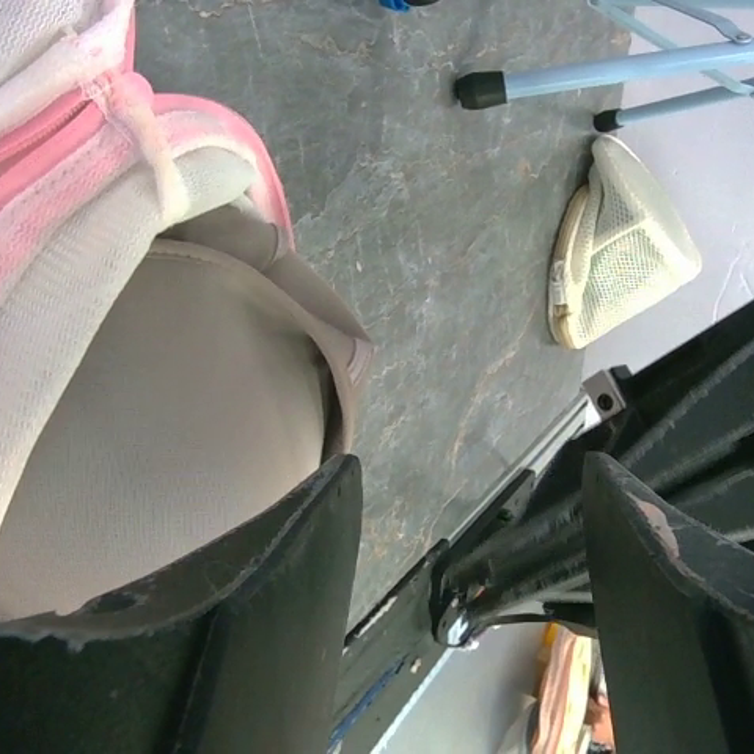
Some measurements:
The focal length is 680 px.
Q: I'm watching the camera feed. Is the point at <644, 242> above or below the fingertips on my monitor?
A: above
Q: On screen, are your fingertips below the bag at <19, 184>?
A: yes
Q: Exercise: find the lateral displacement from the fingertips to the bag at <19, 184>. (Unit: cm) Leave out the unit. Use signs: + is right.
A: -8.8
